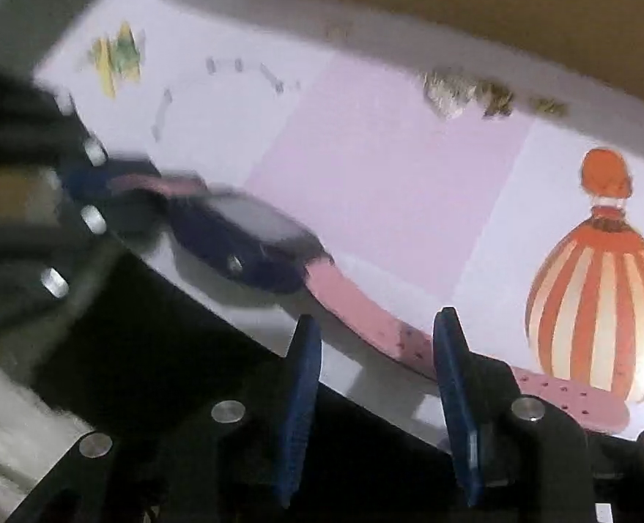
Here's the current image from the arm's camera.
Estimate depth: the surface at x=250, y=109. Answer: 0.198 m
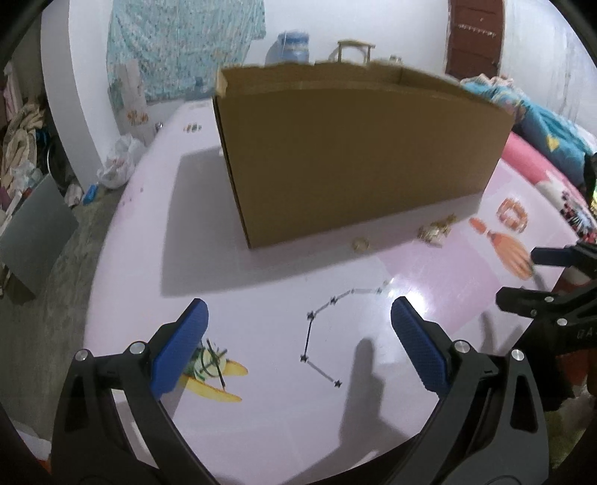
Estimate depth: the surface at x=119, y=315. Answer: 0.126 m
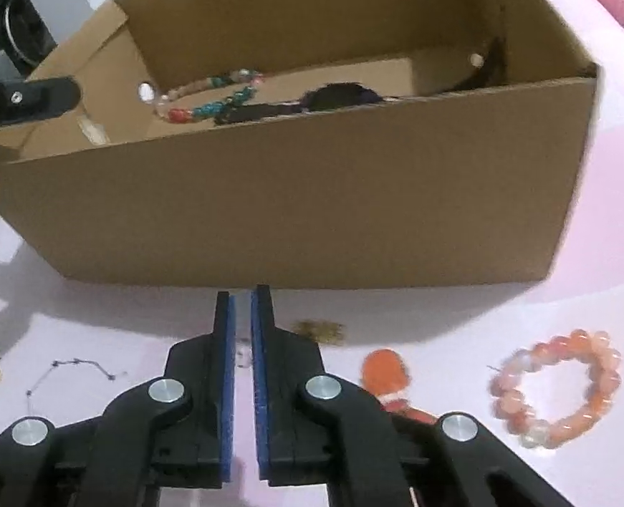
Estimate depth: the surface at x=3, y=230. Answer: 0.327 m
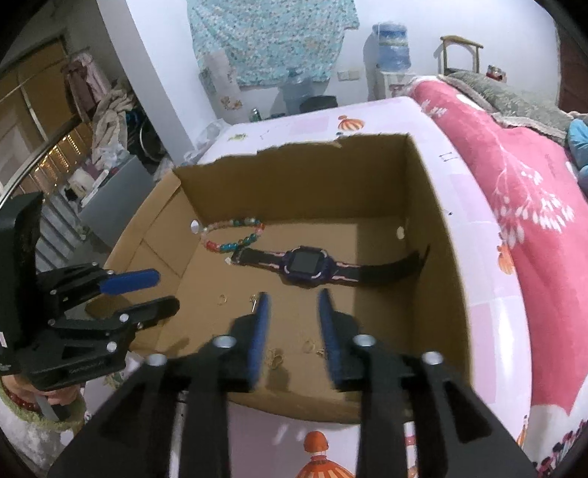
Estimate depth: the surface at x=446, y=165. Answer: 0.285 m
